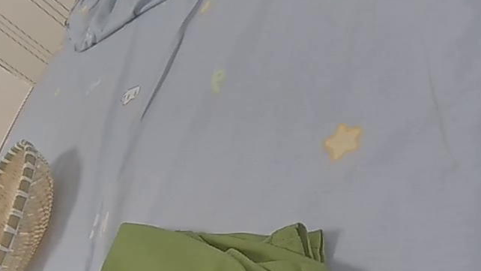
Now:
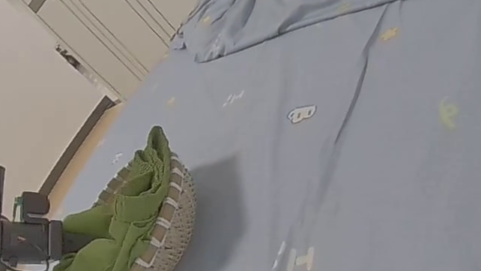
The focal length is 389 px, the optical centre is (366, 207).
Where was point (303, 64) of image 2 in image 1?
[142, 45]
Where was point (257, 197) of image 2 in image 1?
[89, 177]
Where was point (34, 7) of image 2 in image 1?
out of view
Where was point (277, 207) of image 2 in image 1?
[98, 184]
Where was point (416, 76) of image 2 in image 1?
[209, 46]
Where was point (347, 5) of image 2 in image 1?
out of view
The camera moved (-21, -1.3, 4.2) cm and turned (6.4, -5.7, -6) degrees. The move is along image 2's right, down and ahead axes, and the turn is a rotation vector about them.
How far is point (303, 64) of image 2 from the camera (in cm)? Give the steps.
Same point in image 1: (142, 45)
Lens distortion: too large to triangulate
Depth ≈ 65.8 cm
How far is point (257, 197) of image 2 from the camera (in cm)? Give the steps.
Same point in image 1: (89, 177)
Lens distortion: too large to triangulate
Depth ≈ 49.7 cm
